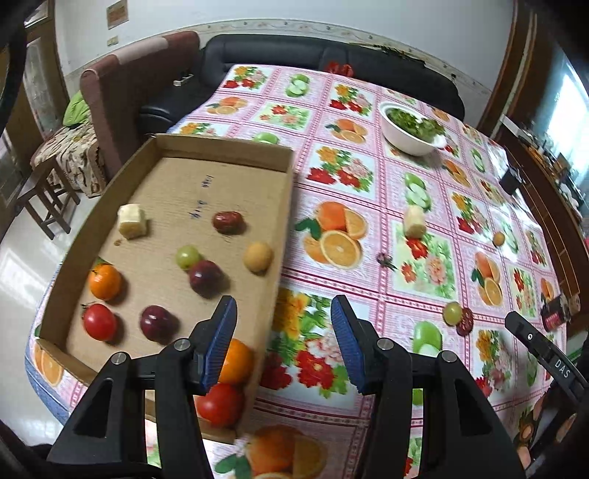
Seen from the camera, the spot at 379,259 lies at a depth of 0.228 m.
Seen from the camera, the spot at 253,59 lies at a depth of 1.100 m.
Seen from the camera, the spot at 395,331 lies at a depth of 0.185 m.
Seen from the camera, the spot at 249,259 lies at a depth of 0.194 m.
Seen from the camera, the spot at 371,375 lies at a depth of 0.064 m.
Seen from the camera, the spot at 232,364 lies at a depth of 0.131 m.
